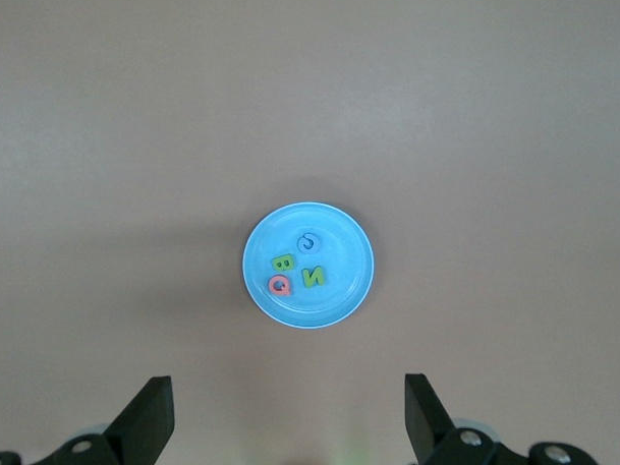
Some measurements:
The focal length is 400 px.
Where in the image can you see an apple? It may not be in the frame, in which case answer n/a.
n/a
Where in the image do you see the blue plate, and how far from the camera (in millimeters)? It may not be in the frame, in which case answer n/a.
column 307, row 266, 615 millimetres
